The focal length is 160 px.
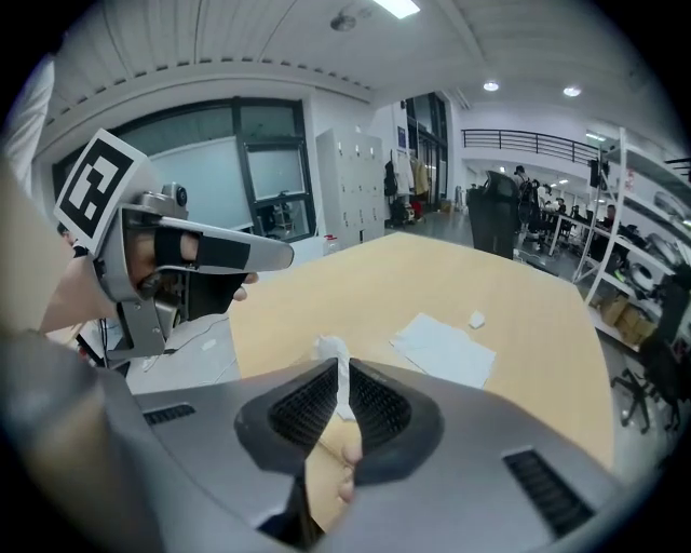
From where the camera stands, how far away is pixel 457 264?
56.7 cm

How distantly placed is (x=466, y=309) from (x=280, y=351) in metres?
0.441

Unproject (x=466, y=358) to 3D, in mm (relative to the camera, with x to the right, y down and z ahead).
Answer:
(211, 138, 229)

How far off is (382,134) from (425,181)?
1268 mm

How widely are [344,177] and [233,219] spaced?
5.054 ft

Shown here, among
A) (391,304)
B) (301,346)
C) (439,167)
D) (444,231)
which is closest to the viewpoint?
(301,346)

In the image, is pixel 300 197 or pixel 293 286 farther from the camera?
pixel 300 197

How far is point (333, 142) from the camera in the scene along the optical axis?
158.0cm

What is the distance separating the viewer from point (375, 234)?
2.522 meters

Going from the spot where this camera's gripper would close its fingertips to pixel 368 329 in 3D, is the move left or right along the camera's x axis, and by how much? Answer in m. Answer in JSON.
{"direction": "right", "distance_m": 0.057}

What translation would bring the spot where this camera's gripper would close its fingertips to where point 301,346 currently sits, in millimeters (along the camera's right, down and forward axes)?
(-81, 84, 205)

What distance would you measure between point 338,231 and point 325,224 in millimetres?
313

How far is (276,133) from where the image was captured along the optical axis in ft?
5.814

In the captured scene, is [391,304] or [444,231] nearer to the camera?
[391,304]

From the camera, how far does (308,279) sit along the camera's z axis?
0.553 m

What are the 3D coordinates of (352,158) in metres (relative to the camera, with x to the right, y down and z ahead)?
(0.090, -1.500, 1.776)

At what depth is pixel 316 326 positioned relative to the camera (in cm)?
35.7

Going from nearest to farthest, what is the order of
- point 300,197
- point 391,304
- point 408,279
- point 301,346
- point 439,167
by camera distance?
point 301,346
point 391,304
point 408,279
point 300,197
point 439,167

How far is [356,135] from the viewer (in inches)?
65.98

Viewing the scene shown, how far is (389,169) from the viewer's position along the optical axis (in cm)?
252.3

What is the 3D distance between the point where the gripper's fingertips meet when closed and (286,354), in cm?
23.7

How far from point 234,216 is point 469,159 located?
5810 millimetres

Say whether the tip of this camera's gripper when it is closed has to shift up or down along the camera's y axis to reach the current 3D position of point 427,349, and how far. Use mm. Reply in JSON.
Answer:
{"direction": "down", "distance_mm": 78}

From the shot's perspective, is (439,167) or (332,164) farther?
(439,167)

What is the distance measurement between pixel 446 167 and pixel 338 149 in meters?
4.456

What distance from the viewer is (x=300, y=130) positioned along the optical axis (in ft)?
6.073

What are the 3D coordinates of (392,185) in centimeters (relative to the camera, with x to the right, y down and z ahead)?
(83.3, -164.6, 260.6)
